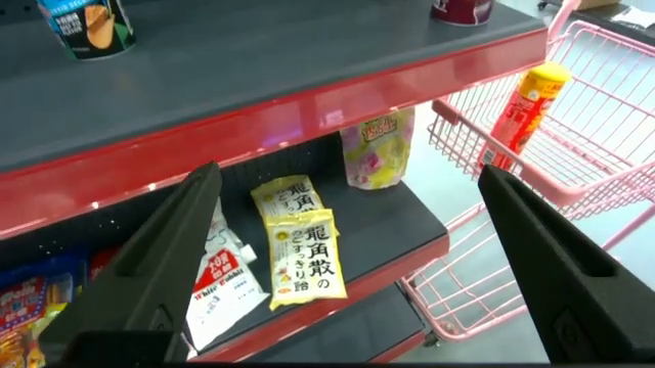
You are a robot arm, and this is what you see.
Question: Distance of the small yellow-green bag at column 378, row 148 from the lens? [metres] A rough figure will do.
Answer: Roughly 0.71 meters from the viewpoint.

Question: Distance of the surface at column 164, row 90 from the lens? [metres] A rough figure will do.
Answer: Roughly 0.28 meters from the viewpoint.

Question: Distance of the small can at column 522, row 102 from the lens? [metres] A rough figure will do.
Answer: Roughly 0.57 meters from the viewpoint.

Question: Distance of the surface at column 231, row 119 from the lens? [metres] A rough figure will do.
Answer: Roughly 0.26 meters from the viewpoint.

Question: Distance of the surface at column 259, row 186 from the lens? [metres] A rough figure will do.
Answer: Roughly 0.75 meters from the viewpoint.

